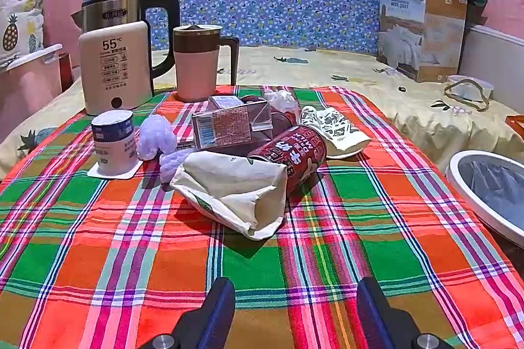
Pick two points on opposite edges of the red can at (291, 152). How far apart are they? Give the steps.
Real span ≈ 5.0 cm
Edge pixels: (275, 138), (314, 173)
Span in the image = √((314 − 275)² + (173 − 138)²) = 52 px
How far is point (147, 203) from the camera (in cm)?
25.5
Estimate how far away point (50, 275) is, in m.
0.170
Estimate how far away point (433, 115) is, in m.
0.805
